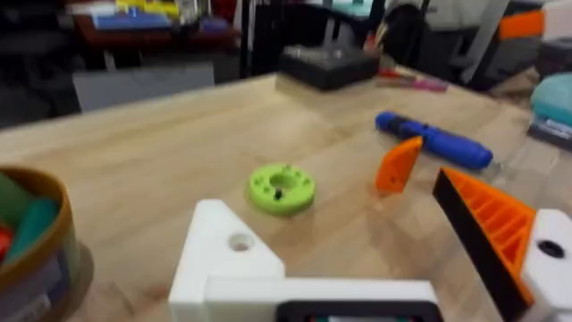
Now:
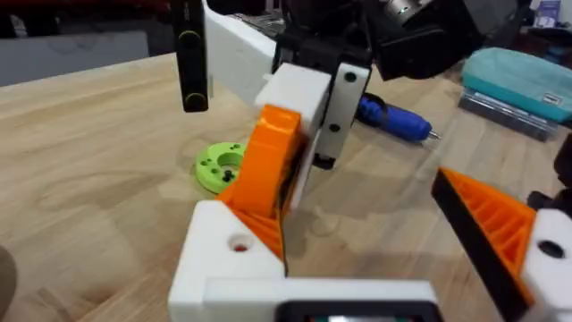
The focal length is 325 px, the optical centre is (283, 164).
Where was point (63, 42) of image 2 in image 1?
[143, 74]
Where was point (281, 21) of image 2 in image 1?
[339, 54]
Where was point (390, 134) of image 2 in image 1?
[446, 162]
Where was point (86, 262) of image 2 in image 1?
[150, 264]
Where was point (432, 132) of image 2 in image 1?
[494, 160]
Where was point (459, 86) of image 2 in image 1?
[528, 113]
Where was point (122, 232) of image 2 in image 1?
[182, 240]
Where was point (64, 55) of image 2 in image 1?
[144, 85]
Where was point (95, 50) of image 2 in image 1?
[169, 80]
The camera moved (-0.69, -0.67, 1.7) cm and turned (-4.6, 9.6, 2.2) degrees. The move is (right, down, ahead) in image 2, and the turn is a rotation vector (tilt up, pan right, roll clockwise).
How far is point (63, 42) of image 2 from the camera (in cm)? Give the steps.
Match in image 1: (143, 74)
Lens distortion: small
Corrected for the turn = (143, 74) rotated by (4.6, -9.6, -2.2) degrees = (63, 42)
Shift in x = 63 - 63 = 0 px, too small to triangulate
Estimated depth ~ 128.2 cm
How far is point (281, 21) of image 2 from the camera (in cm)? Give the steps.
Match in image 1: (339, 54)
Lens distortion: small
Corrected for the turn = (339, 54) rotated by (4.6, -9.6, -2.2) degrees = (280, 25)
Shift in y = 25 - 21 = 4 px, too small to triangulate
Estimated depth ~ 81.0 cm
